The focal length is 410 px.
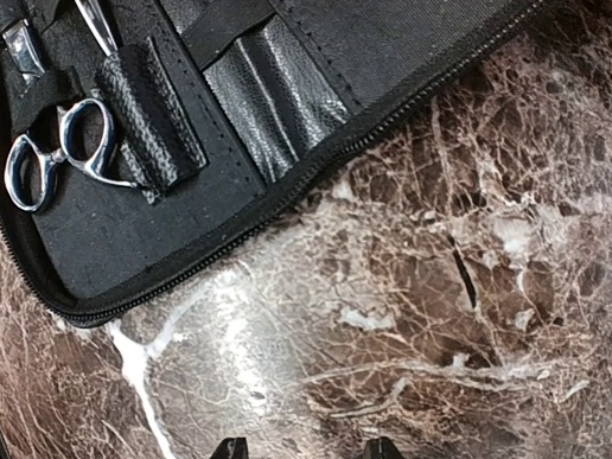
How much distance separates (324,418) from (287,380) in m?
0.02

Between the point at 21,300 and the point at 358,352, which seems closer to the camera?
the point at 358,352

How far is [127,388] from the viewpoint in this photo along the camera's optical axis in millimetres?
132

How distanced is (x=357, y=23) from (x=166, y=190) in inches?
2.89

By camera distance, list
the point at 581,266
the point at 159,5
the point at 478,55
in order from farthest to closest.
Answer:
the point at 159,5 → the point at 581,266 → the point at 478,55

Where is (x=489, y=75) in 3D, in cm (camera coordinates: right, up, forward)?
(5.4, 4.6, 10.7)

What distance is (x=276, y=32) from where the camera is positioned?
0.11 metres

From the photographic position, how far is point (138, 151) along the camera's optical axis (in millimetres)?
120

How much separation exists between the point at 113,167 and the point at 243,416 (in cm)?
9.3

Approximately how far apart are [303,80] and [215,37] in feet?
0.11

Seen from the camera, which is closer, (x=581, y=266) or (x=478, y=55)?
(x=478, y=55)

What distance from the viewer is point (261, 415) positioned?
12.1 centimetres

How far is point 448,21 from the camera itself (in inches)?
3.20

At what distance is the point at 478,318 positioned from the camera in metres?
0.11

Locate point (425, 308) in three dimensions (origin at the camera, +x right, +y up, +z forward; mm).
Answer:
(34, -22, 110)

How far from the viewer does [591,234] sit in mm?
100

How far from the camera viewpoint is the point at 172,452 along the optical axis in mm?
128

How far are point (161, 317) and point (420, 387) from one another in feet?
0.28

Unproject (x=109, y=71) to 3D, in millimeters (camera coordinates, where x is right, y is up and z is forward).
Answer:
(-66, 54, 119)

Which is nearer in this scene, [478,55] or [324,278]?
[478,55]

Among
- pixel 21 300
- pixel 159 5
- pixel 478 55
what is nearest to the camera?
pixel 478 55

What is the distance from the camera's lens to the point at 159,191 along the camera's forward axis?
12.1 centimetres

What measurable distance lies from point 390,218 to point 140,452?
126 mm
